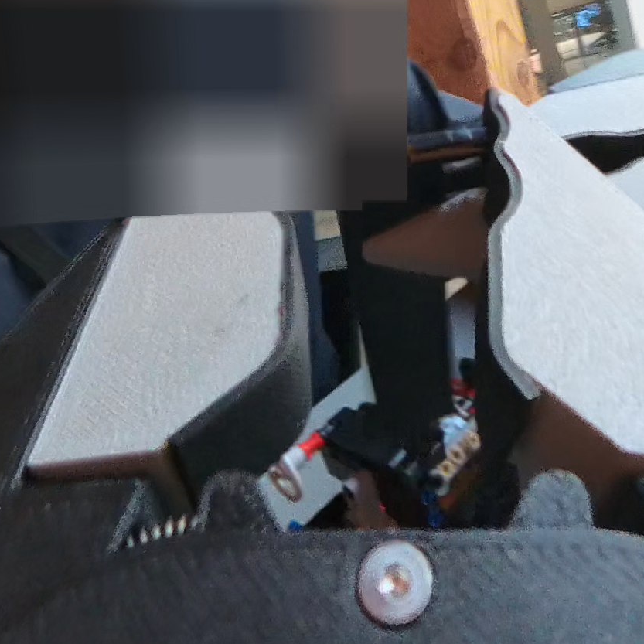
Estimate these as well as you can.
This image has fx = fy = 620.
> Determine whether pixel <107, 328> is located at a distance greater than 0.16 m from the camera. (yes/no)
no
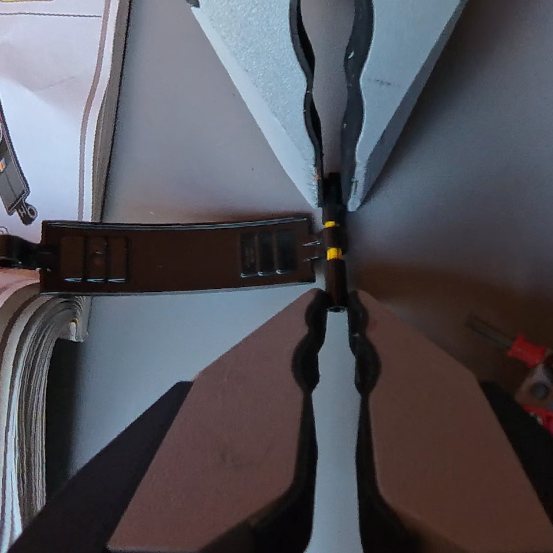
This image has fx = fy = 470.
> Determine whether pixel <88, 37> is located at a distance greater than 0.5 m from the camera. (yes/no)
no
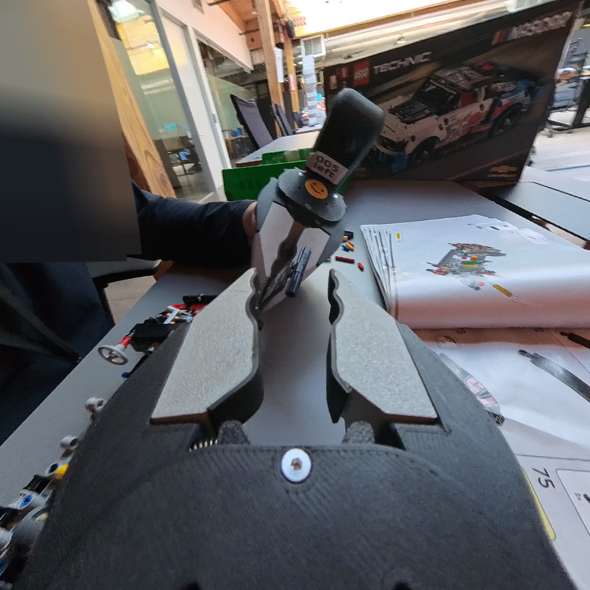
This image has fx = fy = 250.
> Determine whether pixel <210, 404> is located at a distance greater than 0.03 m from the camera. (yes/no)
yes
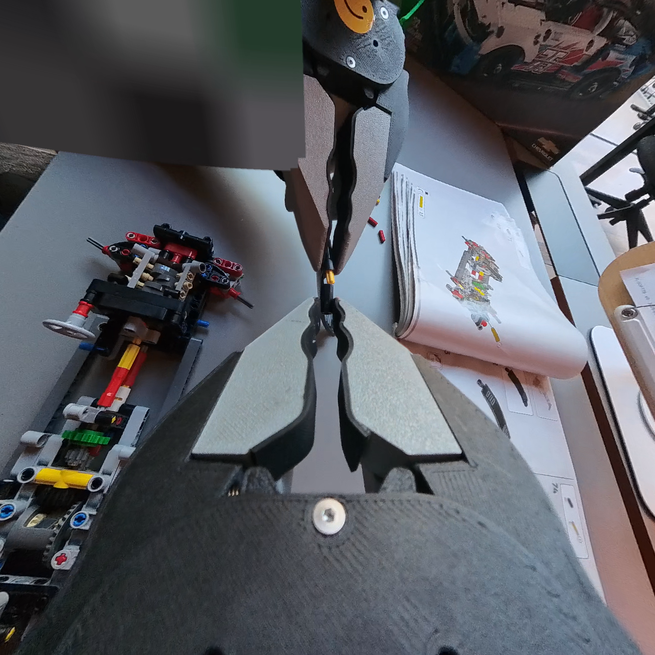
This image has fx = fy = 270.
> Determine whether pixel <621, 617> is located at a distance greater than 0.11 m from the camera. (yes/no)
yes
